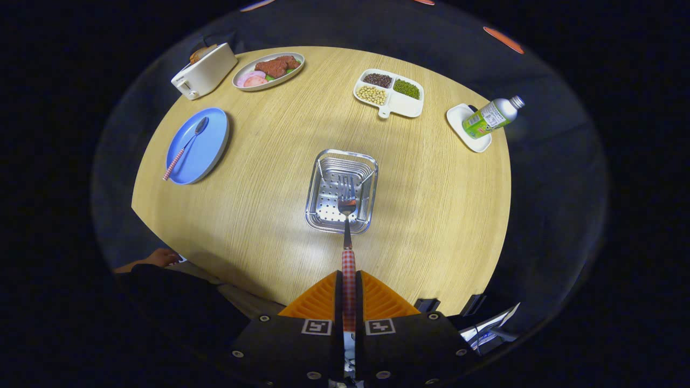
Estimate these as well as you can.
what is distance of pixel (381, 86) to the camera 30.9 cm
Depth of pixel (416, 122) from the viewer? 31.6 cm
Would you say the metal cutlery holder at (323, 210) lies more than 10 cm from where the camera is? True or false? true
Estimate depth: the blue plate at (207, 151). 27.4 cm
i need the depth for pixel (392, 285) 29.0 cm
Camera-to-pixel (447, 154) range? 31.4 cm
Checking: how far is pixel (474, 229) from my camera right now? 30.6 cm
